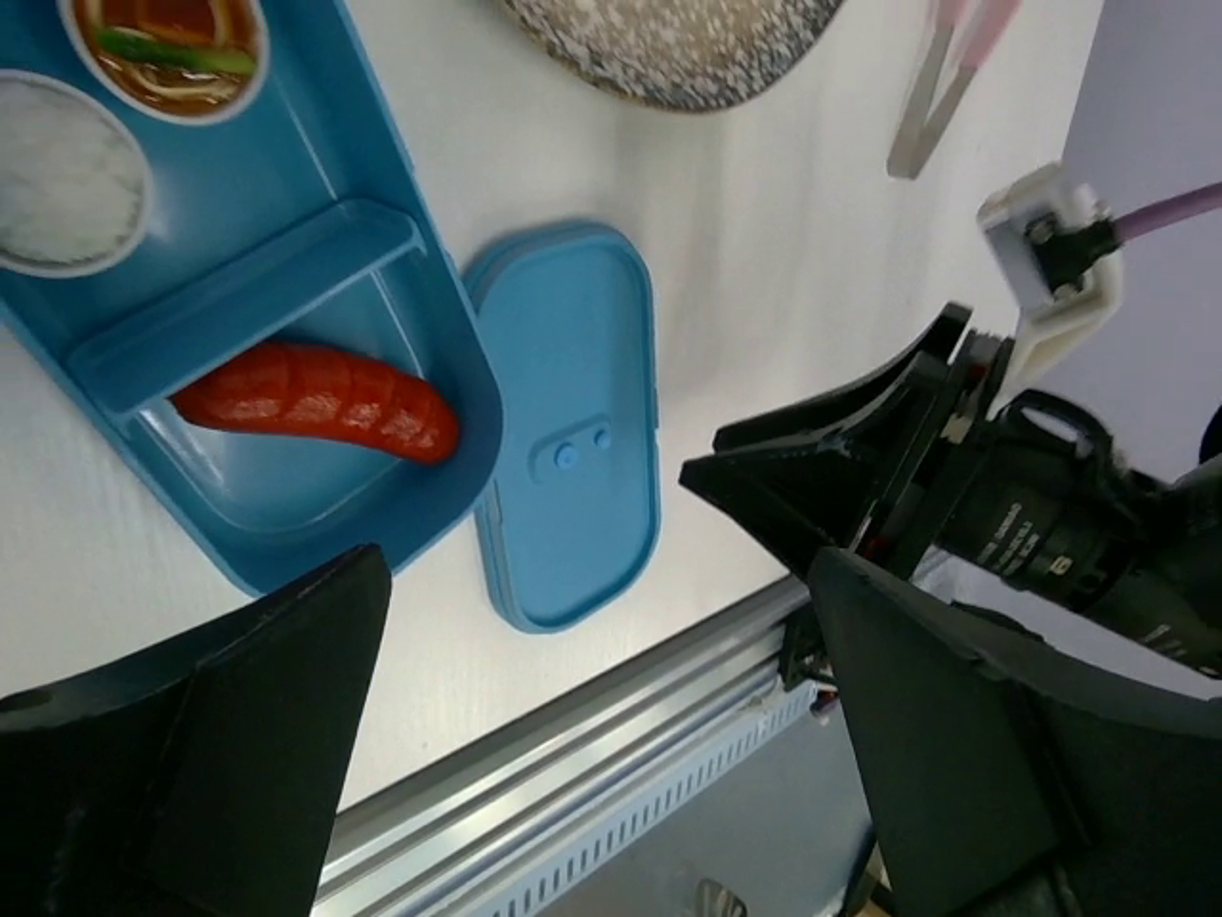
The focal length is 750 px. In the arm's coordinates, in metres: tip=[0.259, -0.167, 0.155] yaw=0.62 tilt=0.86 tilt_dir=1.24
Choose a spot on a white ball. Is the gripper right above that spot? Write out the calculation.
White ball: pixel (67, 182)
Going straight down, the gripper lands at: (344, 415)
Gap right in the image ~ -0.055 m
Gap up in the image ~ 0.069 m
Image right, in the arm's axes = (cos(yaw), sin(yaw)) = (cos(0.62), sin(0.62)) = (0.814, 0.581)
Image up, in the arm's axes = (-sin(yaw), cos(yaw)) = (-0.581, 0.814)
Move = gap right * image right + gap up * image up = -0.055 * (0.814, 0.581) + 0.069 * (-0.581, 0.814) = (-0.085, 0.024) m
Goal = tip + move = (0.259, -0.167) + (-0.085, 0.024) = (0.174, -0.143) m
Distance to move = sqrt((-0.085)**2 + 0.024**2) = 0.088 m
Lined up (within 0.02 m)? 0.088 >= 0.02, so no
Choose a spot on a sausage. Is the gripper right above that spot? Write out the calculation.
Sausage: pixel (317, 396)
Going straight down, the gripper lands at: (344, 415)
Gap right in the image ~ -0.006 m
Gap up in the image ~ 0.008 m
Image right, in the arm's axes = (cos(yaw), sin(yaw)) = (cos(0.62), sin(0.62)) = (0.814, 0.581)
Image up, in the arm's axes = (-sin(yaw), cos(yaw)) = (-0.581, 0.814)
Move = gap right * image right + gap up * image up = -0.006 * (0.814, 0.581) + 0.008 * (-0.581, 0.814) = (-0.010, 0.003) m
Goal = tip + move = (0.259, -0.167) + (-0.010, 0.003) = (0.249, -0.164) m
Distance to move = sqrt((-0.010)**2 + 0.003**2) = 0.010 m
Lined up (within 0.02 m)? 0.010 < 0.02, so yes
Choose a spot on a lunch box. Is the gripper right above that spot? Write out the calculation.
Lunch box: pixel (287, 182)
Going straight down, the gripper lands at: (344, 415)
Gap right in the image ~ 0.003 m
Gap up in the image ~ 0.066 m
Image right, in the arm's axes = (cos(yaw), sin(yaw)) = (cos(0.62), sin(0.62)) = (0.814, 0.581)
Image up, in the arm's axes = (-sin(yaw), cos(yaw)) = (-0.581, 0.814)
Move = gap right * image right + gap up * image up = 0.003 * (0.814, 0.581) + 0.066 * (-0.581, 0.814) = (-0.036, 0.055) m
Goal = tip + move = (0.259, -0.167) + (-0.036, 0.055) = (0.223, -0.112) m
Distance to move = sqrt((-0.036)**2 + 0.055**2) = 0.066 m
Lined up (within 0.02 m)? 0.066 >= 0.02, so no
